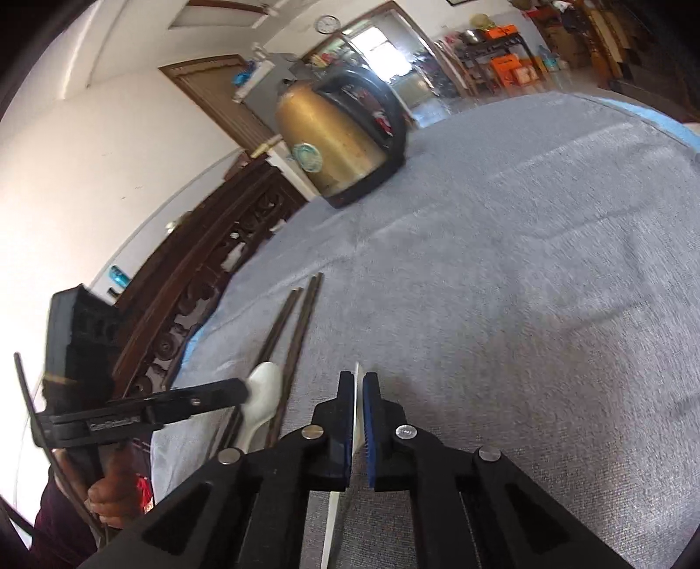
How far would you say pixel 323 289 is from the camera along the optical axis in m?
0.262

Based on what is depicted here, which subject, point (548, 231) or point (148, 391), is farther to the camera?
point (148, 391)

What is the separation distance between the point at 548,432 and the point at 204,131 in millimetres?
2699

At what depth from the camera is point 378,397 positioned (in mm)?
108

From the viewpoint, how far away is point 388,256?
0.226 m

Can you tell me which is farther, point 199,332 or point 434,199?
point 199,332

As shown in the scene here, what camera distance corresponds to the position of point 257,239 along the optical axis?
2.335ft

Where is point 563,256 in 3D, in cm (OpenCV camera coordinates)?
(11.6, -2.9, 11.5)

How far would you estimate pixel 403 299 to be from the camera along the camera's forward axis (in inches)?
7.12

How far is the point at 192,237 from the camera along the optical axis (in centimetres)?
54.0

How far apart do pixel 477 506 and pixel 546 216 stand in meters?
0.170

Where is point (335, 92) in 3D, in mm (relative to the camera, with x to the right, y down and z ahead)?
(-26, -293, 278)

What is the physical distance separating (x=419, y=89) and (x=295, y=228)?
4.595 m

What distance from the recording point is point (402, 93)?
3.390 meters

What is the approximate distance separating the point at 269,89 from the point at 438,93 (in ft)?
9.437

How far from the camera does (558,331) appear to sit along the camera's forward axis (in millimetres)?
98

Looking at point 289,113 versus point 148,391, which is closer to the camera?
point 289,113

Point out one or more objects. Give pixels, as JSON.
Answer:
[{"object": "thin white spoon", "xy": [358, 407]}]
